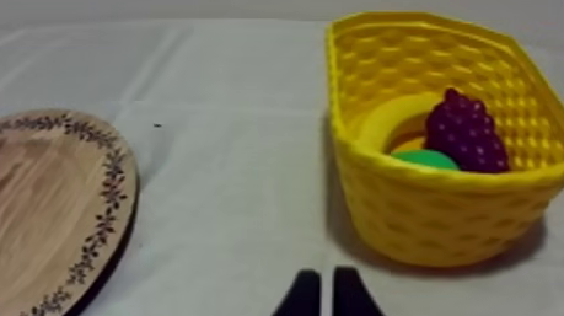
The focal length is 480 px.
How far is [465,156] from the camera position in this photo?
349mm

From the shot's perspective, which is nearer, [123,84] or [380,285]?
[380,285]

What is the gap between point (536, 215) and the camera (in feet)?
0.913

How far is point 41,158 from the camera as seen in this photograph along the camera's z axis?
420mm

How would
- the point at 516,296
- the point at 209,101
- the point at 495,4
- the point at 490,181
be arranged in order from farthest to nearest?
1. the point at 495,4
2. the point at 209,101
3. the point at 516,296
4. the point at 490,181

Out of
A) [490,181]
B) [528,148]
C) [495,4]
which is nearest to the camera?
[490,181]

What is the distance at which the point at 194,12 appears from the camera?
2.072 ft

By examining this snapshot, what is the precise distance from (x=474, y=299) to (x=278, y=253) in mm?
142

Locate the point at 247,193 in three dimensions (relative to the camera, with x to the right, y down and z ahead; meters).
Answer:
(-0.027, 0.028, 0.381)

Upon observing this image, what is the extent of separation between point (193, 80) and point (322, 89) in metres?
0.141

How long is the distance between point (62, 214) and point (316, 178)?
214mm

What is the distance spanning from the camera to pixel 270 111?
1.528 ft

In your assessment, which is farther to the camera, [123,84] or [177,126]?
[123,84]

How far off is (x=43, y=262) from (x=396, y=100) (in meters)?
0.324

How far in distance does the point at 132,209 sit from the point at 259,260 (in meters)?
0.109

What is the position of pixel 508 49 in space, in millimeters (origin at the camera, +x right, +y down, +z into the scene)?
(198, -98, 382)

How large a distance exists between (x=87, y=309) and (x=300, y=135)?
9.43 inches

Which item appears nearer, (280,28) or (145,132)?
(145,132)

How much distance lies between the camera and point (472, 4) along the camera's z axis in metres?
0.568

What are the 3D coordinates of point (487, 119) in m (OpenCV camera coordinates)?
(0.167, -0.032, 0.365)

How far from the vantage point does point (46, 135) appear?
0.442 metres

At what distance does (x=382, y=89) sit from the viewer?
434 millimetres

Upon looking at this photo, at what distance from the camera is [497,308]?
0.291m
